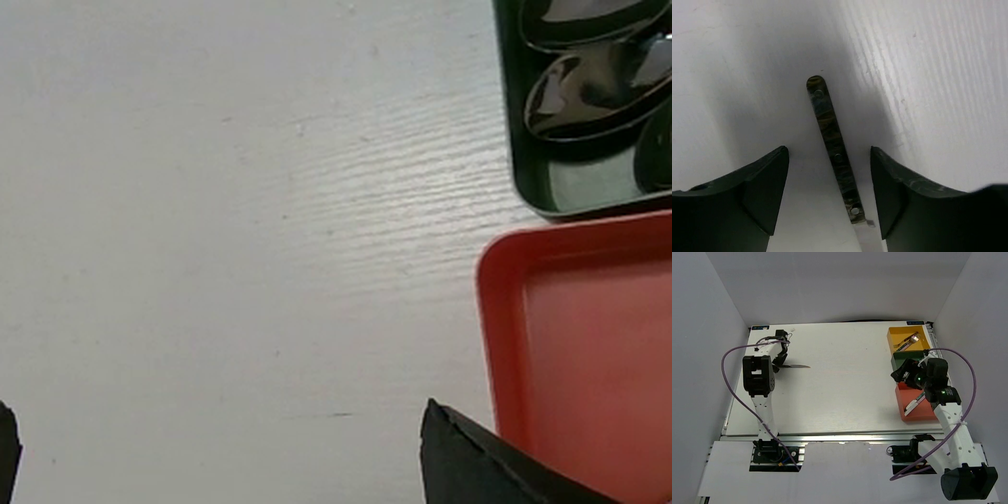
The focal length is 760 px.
Ignoring left-right and up-down, how far ahead of the fingers along the tool axis is the red-orange bin at <615, 345>? Measure in cm. Roughly is fine. Use a full sentence.
In the gripper's forward direction, the gap from the tips to the red-orange bin at <615, 345> measures 9 cm.

hmm, the red-orange bin at <615, 345>... left of my hand or right? Use a full sentence.
In the photo, the red-orange bin at <615, 345> is found to the right of the gripper.

Left/right offset of the dark green bin at <509, 54> with respect to the end effector? Measure in cm. Roughly is fine. Use a full sentence.
The horizontal offset in the image from the tool tip to the dark green bin at <509, 54> is 10 cm to the right.

